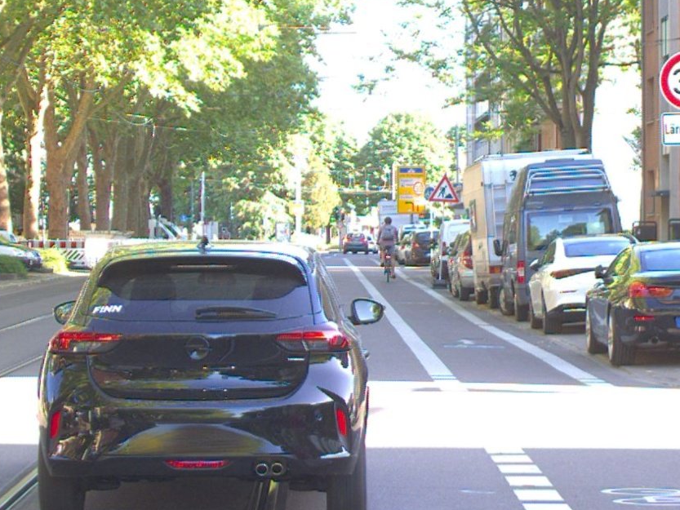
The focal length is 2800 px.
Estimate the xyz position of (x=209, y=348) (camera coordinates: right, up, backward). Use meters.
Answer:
(-0.64, -0.45, -13.59)

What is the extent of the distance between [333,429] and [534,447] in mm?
6196

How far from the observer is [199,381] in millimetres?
13600

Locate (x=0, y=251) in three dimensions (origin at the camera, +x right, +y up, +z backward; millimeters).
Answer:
(-9692, 82, -79839)

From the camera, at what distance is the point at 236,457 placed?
13531mm

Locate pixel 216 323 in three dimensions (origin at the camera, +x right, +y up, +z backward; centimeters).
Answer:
(-60, -33, -1369)

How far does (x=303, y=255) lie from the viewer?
1447cm

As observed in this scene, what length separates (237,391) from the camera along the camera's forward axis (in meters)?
13.6

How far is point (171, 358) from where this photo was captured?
13720 mm

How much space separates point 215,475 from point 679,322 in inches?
675

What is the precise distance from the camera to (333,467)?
44.5 feet

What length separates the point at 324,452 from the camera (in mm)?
13654

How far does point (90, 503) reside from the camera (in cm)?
1398

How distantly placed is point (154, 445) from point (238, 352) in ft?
1.98

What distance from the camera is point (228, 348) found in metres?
13.6

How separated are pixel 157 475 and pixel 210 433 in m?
0.33
